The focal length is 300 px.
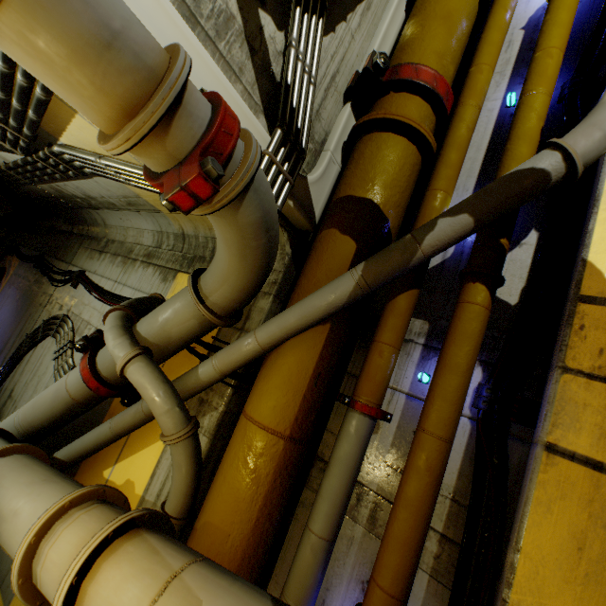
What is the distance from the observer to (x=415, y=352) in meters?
2.73

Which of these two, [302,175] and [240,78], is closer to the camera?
[240,78]

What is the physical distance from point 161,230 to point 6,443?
10.6 feet

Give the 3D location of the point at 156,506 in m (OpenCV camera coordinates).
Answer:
(-1.45, 2.02, 3.01)

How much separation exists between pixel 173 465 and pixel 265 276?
1827mm

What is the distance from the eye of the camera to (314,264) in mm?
2789

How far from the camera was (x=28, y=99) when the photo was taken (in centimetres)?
249

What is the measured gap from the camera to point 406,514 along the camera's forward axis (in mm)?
1981

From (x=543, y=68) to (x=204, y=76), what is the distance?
9.54ft

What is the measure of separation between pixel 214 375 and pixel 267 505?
44.7 inches

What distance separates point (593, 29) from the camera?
9.65 ft

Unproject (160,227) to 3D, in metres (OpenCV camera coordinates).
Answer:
(-2.29, -1.21, 4.86)

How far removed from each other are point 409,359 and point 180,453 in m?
2.16

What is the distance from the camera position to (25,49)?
115 centimetres

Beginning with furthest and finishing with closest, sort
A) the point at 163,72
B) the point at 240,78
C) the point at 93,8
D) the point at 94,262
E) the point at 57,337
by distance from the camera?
the point at 94,262
the point at 57,337
the point at 240,78
the point at 163,72
the point at 93,8

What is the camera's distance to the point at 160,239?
16.3ft

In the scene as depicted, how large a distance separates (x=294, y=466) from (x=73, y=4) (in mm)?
2831

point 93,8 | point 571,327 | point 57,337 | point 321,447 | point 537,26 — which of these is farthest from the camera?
point 57,337

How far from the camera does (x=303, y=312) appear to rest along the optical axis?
2.47 m

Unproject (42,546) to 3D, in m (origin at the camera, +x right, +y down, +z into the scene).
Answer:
(-1.53, 1.43, 1.77)

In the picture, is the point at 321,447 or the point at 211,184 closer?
the point at 211,184

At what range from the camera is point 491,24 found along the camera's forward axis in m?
3.16

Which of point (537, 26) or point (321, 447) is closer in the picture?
point (321, 447)
